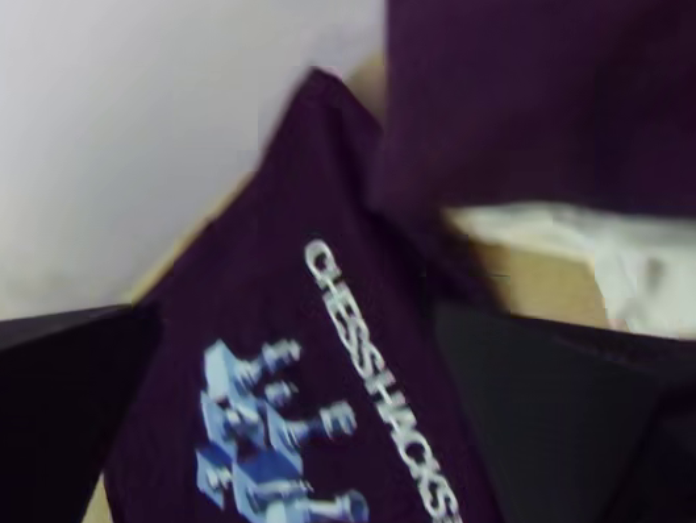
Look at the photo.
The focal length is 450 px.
Which is the far one, the spot at x=509, y=111 or the spot at x=346, y=140? Answer in a sentence.
Ranking the spot at x=509, y=111 and the spot at x=346, y=140 by depth, the farther comes out as the spot at x=346, y=140.
Compute the depth of the spot at x=238, y=518 in camera coordinates. A rough figure will do. Answer in a sentence.
The depth of the spot at x=238, y=518 is 40 cm.
How far back from the lens is the spot at x=366, y=133? A rough figure will do. Answer in a sentence.
Looking through the camera, the spot at x=366, y=133 is about 38 cm away.
